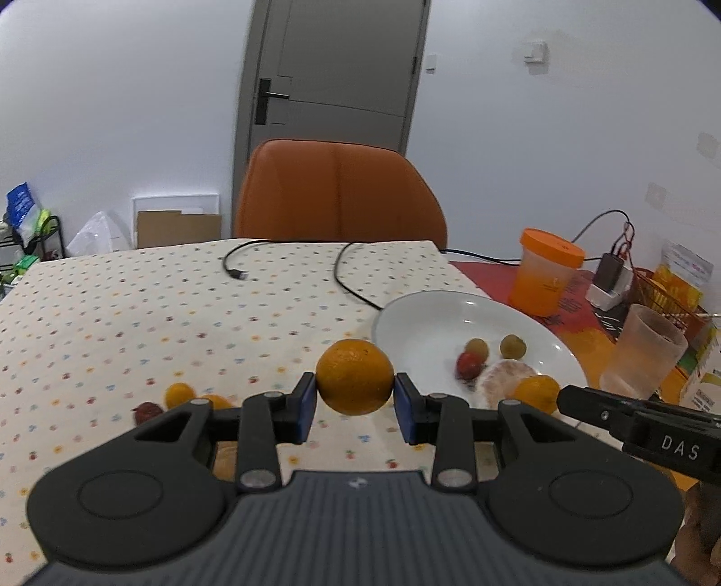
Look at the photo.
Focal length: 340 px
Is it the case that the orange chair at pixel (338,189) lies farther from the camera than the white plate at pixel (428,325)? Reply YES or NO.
YES.

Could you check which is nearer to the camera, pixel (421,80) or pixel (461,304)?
Pixel (461,304), I think.

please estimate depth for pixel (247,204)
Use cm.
50.7cm from the camera.

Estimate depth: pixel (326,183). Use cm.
Its depth is about 64.1cm.

